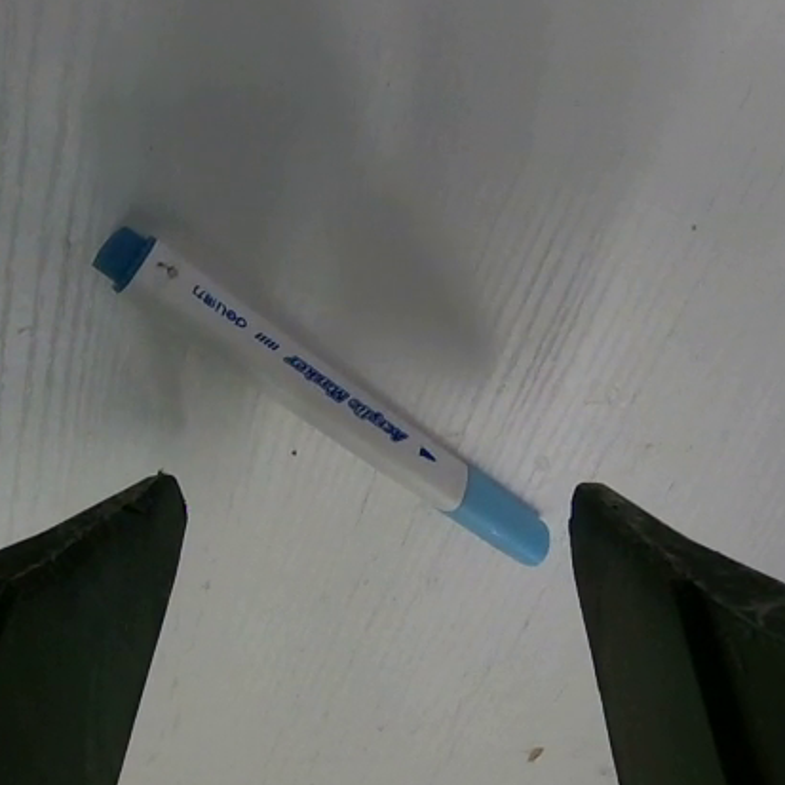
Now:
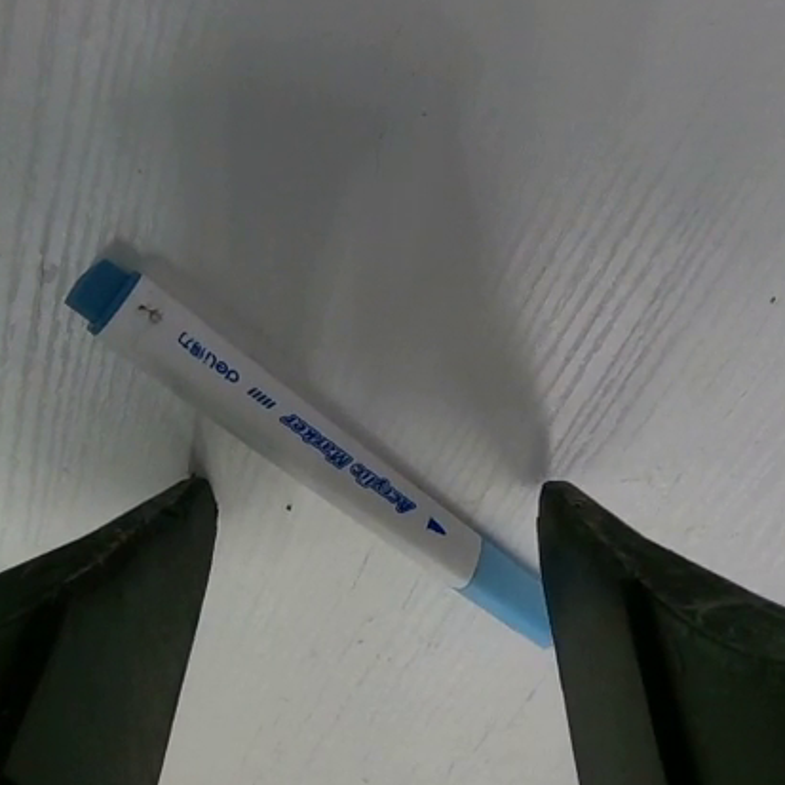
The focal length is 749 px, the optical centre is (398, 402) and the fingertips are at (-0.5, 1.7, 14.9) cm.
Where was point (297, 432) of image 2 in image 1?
[300, 371]
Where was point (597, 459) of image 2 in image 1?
[562, 384]
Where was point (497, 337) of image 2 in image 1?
[463, 282]
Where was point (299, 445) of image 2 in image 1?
[302, 383]
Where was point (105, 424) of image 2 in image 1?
[125, 385]
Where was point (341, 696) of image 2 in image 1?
[352, 639]
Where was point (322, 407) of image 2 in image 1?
[317, 350]
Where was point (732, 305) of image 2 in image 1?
[663, 233]
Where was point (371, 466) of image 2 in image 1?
[366, 402]
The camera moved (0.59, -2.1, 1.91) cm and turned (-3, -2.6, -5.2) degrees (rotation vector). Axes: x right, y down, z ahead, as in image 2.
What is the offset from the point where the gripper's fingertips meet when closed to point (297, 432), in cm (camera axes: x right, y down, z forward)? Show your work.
In image 1: (300, 371)
Lens distortion: small
Corrected for the turn = (300, 371) rotated by (3, 2.6, 5.2) degrees = (339, 325)
Parallax in y = 325 − 432 = -107 px
Pixels from centre = 325 − 402 = -77 px
Depth = (focal length × move down − pixels from centre × move ahead) / parallax = (749 × (-2.1) − (-77) × 1.91) / (-107) = (-1572.9 − (-147.07)) / (-107) = -1425.83 / (-107) = 13.3 cm
Right of the camera = (x − centre x) × depth / focal length = (297 − 398) × 13.3 / 749 = -1.8 cm
Down from the camera = (y − centre y) × depth / focal length = (432 − 402) × 13.3 / 749 = 0.5 cm
Offset = (right, down, depth) − fingertips = (-1.8, 0.5, 13.3) − (-0.5, 1.7, 14.9) = (-1.3, -1.2, -1.6) cm
Between the fingers? no
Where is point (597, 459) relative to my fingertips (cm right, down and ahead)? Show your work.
In image 1: (562, 384)
Lens distortion: small
Corrected for the turn = (562, 384) rotated by (3, 2.6, 5.2) degrees = (601, 361)
Parallax in y = 361 − 459 = -98 px
Pixels from centre = 361 − 402 = -41 px
Depth = (focal length × move down − pixels from centre × move ahead) / parallax = (749 × (-2.1) − (-41) × 1.91) / (-98) = (-1572.9 − (-78.31)) / (-98) = -1494.59 / (-98) = 15.3 cm
Right of the camera = (x − centre x) × depth / focal length = (597 − 398) × 15.3 / 749 = 4.1 cm
Down from the camera = (y − centre y) × depth / focal length = (459 − 402) × 15.3 / 749 = 1.2 cm
Offset = (right, down, depth) − fingertips = (4.1, 1.2, 15.3) − (-0.5, 1.7, 14.9) = (4.6, -0.5, 0.4) cm
Between the fingers? maybe
